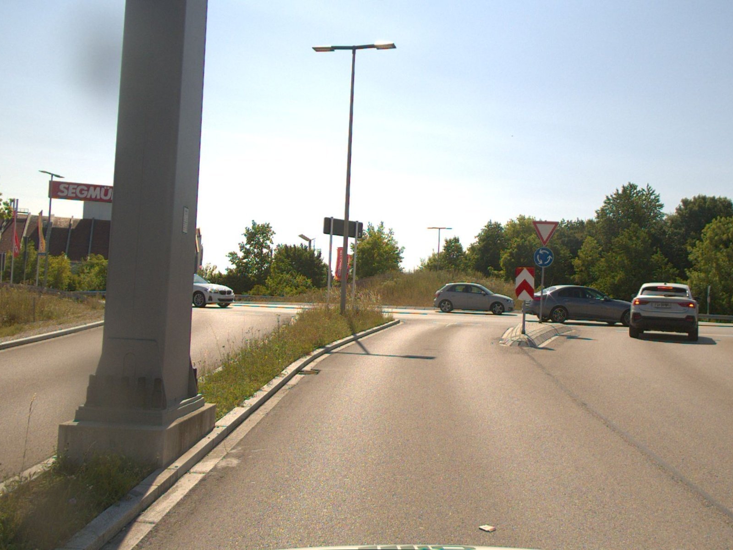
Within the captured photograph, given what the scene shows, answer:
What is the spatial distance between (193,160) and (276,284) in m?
71.1

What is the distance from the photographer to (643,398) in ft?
31.0

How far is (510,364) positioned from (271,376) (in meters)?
4.94

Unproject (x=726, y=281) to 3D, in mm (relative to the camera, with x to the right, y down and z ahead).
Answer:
(29662, 530, 60509)

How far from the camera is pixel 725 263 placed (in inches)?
2429

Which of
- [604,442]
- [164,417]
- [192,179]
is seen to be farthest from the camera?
[604,442]

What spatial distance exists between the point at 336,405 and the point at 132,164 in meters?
3.80

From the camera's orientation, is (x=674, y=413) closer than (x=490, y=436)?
No

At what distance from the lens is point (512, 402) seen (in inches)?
356

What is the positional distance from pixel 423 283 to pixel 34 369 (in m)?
39.4

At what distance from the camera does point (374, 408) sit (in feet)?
27.7

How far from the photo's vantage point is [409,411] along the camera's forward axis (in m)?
8.22

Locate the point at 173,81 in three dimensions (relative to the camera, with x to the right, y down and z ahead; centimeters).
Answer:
(-155, -148, 596)

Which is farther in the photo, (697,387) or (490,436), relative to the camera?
(697,387)

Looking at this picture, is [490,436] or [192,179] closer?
[192,179]

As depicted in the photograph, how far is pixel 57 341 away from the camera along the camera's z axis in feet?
48.9

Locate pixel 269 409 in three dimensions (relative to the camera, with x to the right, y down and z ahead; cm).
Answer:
(-107, 142, 820)

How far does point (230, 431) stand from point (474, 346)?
390 inches

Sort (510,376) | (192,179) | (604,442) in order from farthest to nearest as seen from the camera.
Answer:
(510,376) → (604,442) → (192,179)

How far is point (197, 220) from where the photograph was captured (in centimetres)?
652

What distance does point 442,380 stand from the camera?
10788 mm

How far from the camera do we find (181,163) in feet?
20.0

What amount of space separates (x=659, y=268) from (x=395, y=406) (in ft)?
233
